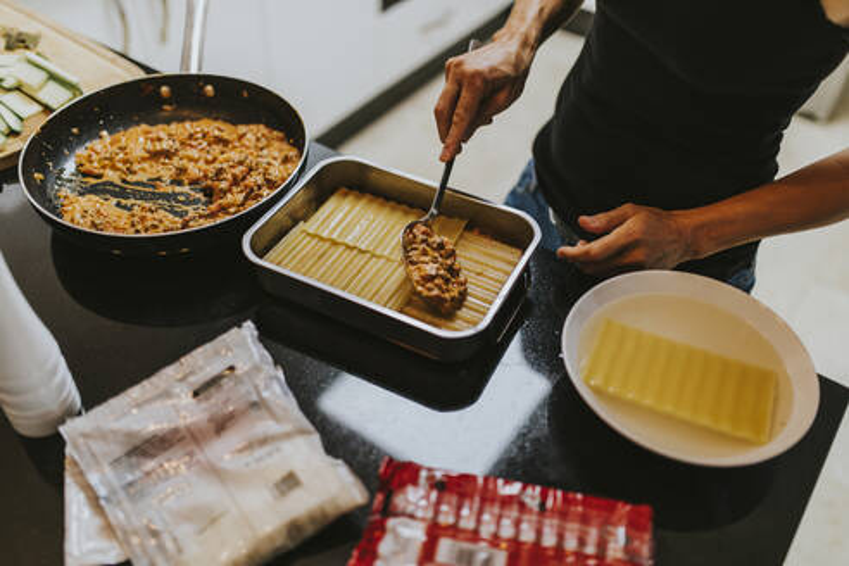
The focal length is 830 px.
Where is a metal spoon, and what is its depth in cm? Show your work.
Pixel: (435, 197)
Edges: (408, 275), (482, 44)
Size in pixels = sqrt((482 - 408)^2 + (275 - 44)^2) = 243 px
Real size: about 24.8 cm
Depth = focal length * real size / size in pixels = 830 * 24.8 / 243 = 84.7 cm
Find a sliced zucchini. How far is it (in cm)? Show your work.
Pixel: (54, 71)
Edges: (26, 52), (81, 88)
Size in pixels = sqrt((81 - 26)^2 + (88 - 52)^2) = 66 px
Real size: about 8.4 cm
Depth = focal length * real size / size in pixels = 830 * 8.4 / 66 = 105.6 cm
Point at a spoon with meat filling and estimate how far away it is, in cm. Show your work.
Pixel: (435, 254)
Edges: (432, 306), (473, 40)
Size in pixels = sqrt((473 - 432)^2 + (306 - 40)^2) = 269 px
Real size: about 25.6 cm
Depth = focal length * real size / size in pixels = 830 * 25.6 / 269 = 79.0 cm
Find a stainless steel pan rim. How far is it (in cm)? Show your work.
Pixel: (370, 304)
Edges: (249, 228), (515, 283)
Size in pixels = sqrt((515 - 249)^2 + (283 - 228)^2) = 272 px
Real size: about 25.0 cm
Depth = focal length * real size / size in pixels = 830 * 25.0 / 272 = 76.3 cm
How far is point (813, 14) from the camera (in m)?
0.74
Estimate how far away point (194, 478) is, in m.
0.65
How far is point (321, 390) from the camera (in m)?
0.75
